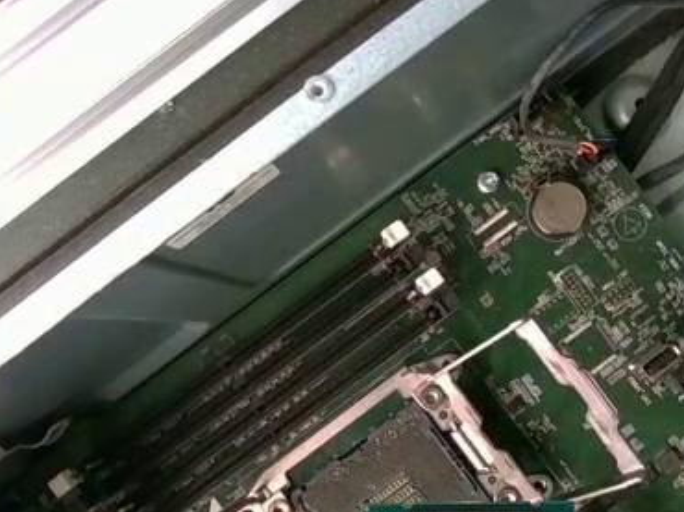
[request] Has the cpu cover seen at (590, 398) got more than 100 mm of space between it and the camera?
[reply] yes
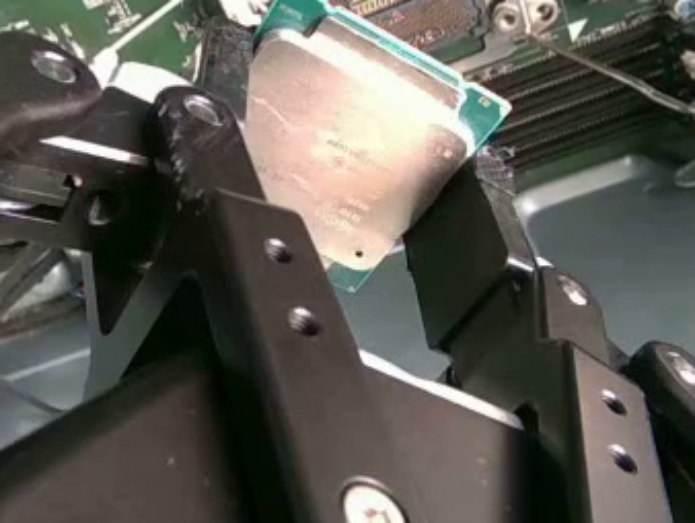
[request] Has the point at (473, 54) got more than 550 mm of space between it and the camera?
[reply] no
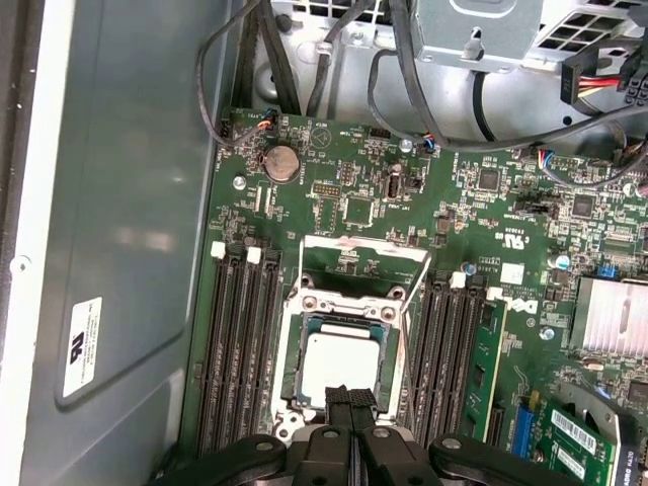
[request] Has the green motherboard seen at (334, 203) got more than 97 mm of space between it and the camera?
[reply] yes
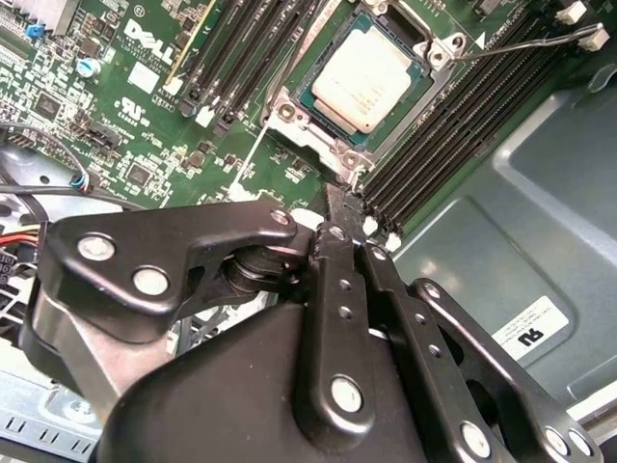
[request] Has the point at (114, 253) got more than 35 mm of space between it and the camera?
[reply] yes
